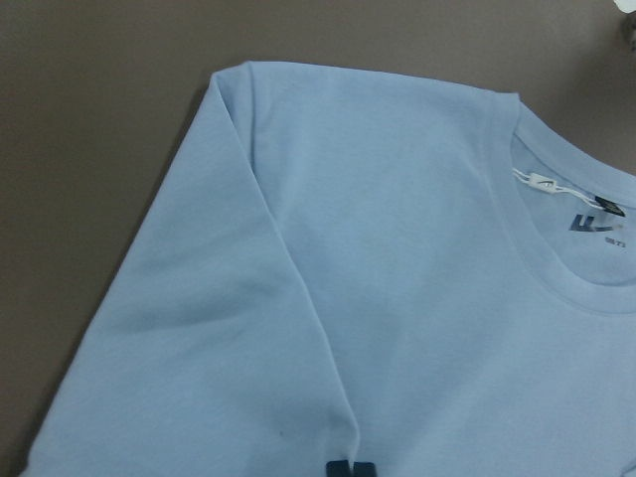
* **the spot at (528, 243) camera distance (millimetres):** 270
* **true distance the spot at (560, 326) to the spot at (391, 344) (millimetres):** 110
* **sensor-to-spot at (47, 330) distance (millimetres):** 190
